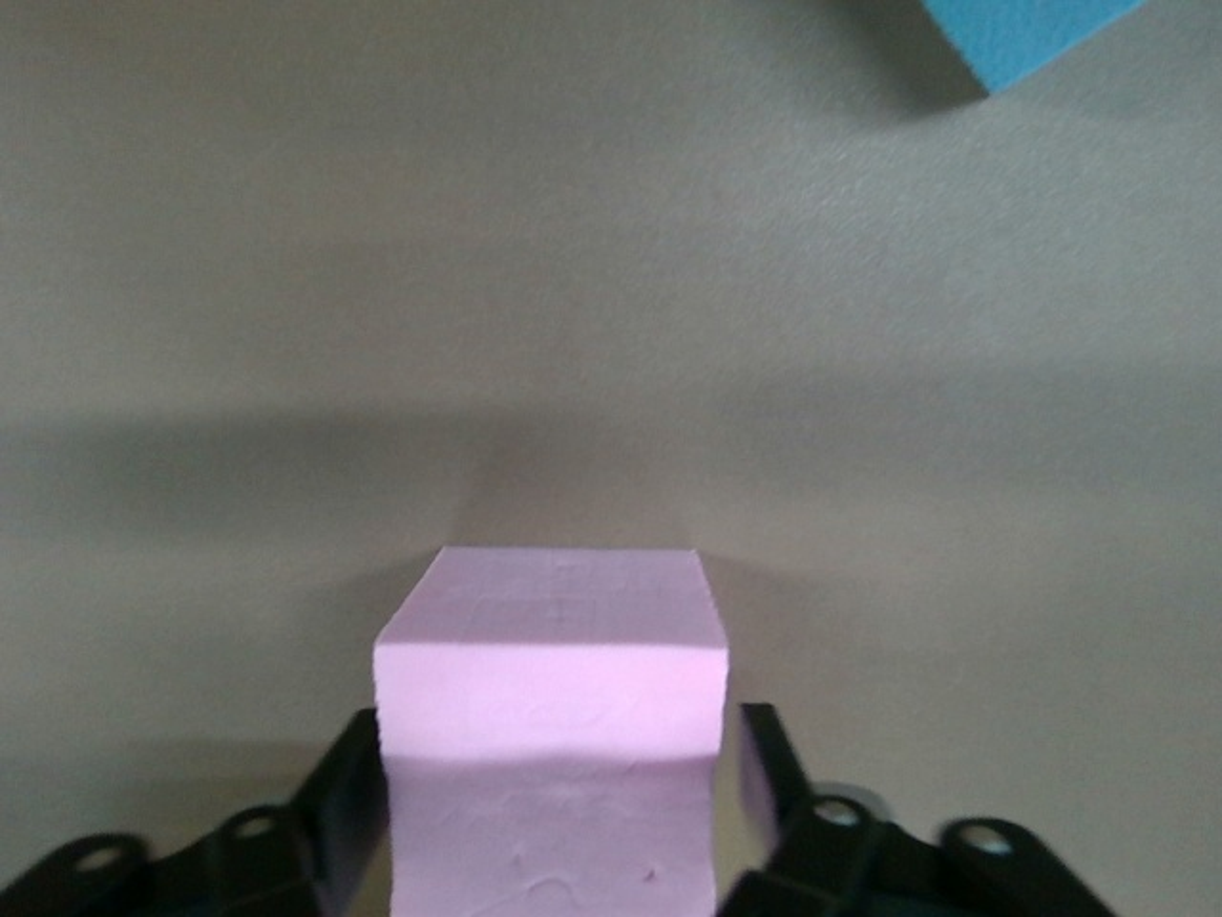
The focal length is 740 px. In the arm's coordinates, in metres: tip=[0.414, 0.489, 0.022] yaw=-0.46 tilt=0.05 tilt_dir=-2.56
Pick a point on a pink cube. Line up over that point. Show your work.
Pink cube: pixel (554, 736)
Going straight down, the gripper lands at: (567, 730)
Gap right in the picture ≈ 0.002 m
Gap up in the picture ≈ 0.022 m
Picture right, in the arm's axes = (cos(yaw), sin(yaw)) = (cos(-0.46), sin(-0.46)) = (0.896, -0.444)
Picture up, in the arm's axes = (-sin(yaw), cos(yaw)) = (0.444, 0.896)
Move = gap right × picture right + gap up × picture up = 0.002 × (0.896, -0.444) + 0.022 × (0.444, 0.896) = (0.012, 0.019) m
New position = tip + move = (0.414, 0.489) + (0.012, 0.019) = (0.426, 0.508) m
Distance to move = √(0.012² + 0.019²) = 0.022 m
Lined up before the move (within 0.02 m)? 0.022 ≥ 0.02, so no
